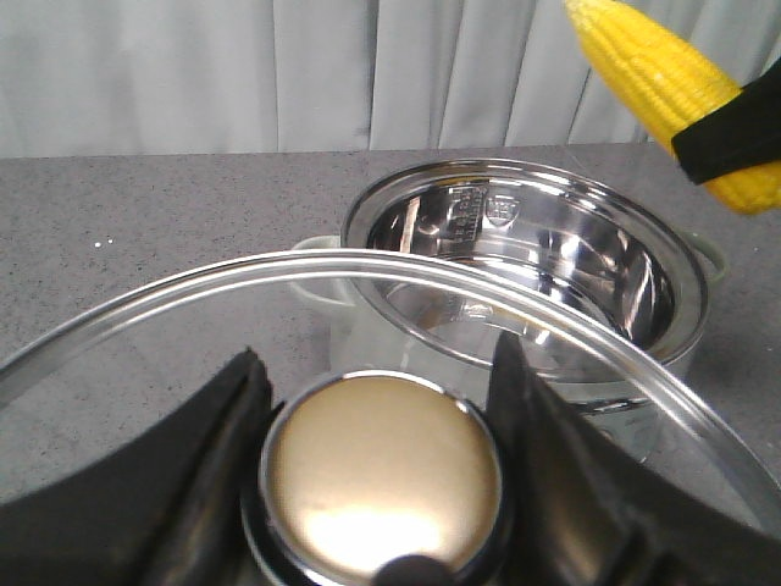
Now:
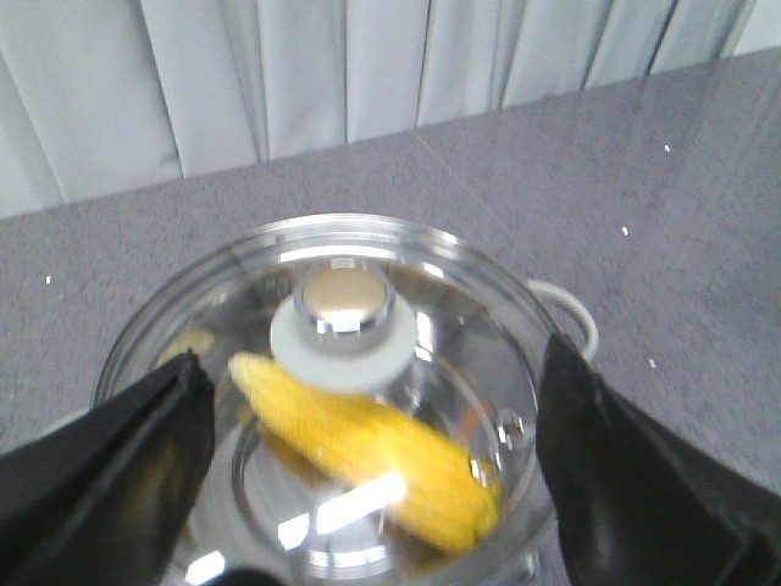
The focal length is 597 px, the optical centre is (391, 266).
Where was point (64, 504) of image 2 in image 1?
on the gripper
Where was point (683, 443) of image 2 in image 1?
on the gripper
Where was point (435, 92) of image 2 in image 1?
[589, 116]
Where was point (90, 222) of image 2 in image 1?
[297, 168]
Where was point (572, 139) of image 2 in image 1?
hidden
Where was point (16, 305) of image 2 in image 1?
[241, 210]
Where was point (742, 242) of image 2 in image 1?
out of view
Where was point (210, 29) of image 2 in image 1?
[422, 30]
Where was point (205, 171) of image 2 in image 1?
[386, 149]
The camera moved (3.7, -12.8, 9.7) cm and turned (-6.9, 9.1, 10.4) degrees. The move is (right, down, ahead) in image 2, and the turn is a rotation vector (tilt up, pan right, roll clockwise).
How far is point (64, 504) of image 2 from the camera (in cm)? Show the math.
Match in image 1: it moves with the camera, so can't triangulate
Depth by eye ≈ 6.9 cm
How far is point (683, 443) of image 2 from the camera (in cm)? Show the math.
Match in image 1: it moves with the camera, so can't triangulate
Depth by eye ≈ 8.1 cm
